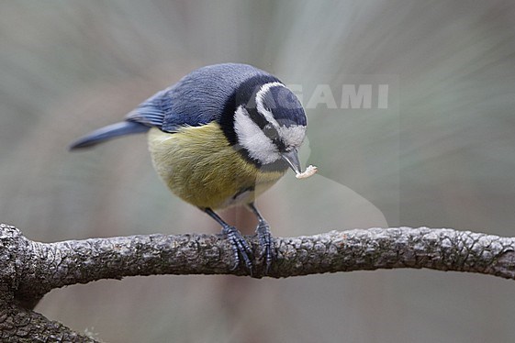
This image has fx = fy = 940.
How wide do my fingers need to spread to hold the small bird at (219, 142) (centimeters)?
Approximately 5.1 cm.

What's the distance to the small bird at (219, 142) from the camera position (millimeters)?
Approximately 320 mm.

